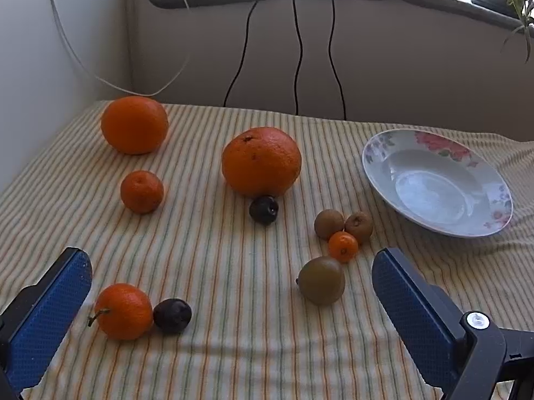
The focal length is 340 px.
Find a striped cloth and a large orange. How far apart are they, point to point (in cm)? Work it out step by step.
Striped cloth: pixel (276, 396), depth ~ 15.8 cm
Large orange: pixel (261, 162), depth ~ 28.1 cm
Gap across the image ~ 13.6 cm
Depth gap = 28.1 - 15.8 = 12.3 cm
Total distance = sqrt(gap across the image**2 + depth gap**2) = sqrt(13.6**2 + 12.3**2) = 18.3 cm
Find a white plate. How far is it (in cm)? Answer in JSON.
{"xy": [430, 177], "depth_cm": 32.2}
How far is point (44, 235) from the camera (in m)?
0.258
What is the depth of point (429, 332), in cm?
6.3
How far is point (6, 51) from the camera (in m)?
0.285
